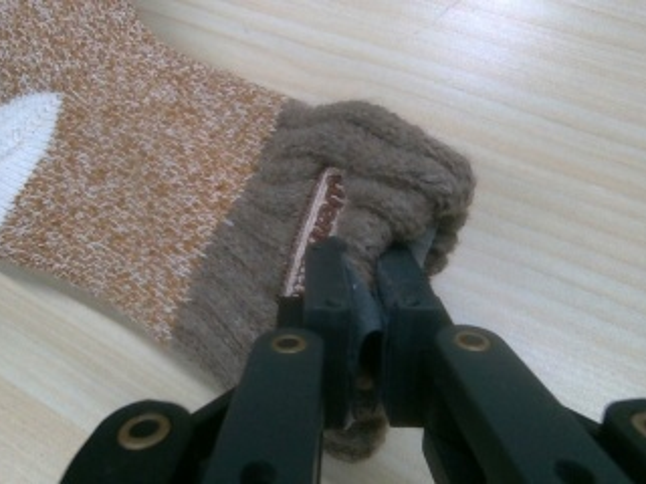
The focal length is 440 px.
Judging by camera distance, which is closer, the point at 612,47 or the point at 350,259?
the point at 350,259

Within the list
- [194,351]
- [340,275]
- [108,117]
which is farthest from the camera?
[108,117]

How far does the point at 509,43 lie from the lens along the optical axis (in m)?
0.19

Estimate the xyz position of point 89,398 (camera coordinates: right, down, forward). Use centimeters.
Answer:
(-8.6, 5.8, 15.8)

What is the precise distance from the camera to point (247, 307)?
124 millimetres

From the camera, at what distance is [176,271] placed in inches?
5.76

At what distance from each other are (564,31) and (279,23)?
0.415 ft

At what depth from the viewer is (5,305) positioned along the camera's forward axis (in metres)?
0.17

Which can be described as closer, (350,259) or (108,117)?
(350,259)

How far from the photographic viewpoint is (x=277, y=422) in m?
0.05

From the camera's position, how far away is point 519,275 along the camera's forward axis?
0.516ft

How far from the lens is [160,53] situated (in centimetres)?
18.0

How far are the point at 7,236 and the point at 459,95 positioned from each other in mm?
188

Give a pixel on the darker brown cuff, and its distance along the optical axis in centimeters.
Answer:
(360, 186), 11.0 centimeters

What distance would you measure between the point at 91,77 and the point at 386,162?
0.14 meters

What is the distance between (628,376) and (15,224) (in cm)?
22.2

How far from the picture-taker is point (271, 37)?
205mm

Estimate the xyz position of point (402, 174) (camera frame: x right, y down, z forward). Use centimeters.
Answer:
(1.9, -1.6, 10.5)
